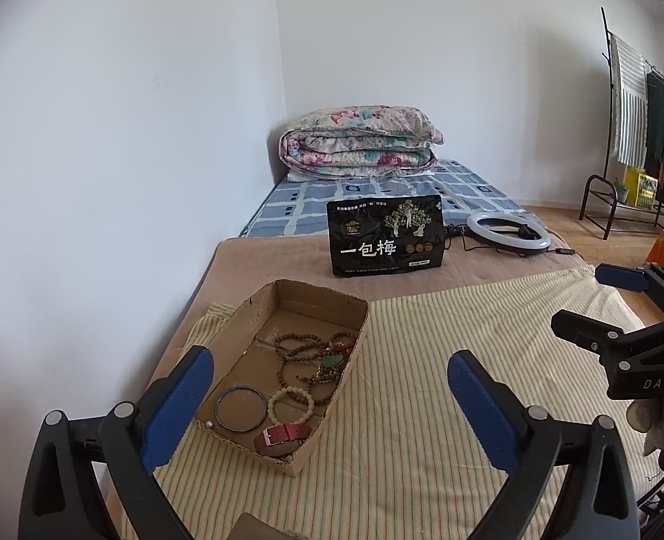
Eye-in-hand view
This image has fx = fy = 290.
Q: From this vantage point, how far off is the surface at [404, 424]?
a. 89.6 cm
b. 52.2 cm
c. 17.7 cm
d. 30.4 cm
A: d.
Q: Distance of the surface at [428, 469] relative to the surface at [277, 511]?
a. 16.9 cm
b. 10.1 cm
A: a.
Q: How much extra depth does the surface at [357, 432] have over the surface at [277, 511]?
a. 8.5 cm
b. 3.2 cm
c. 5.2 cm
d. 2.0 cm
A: a.
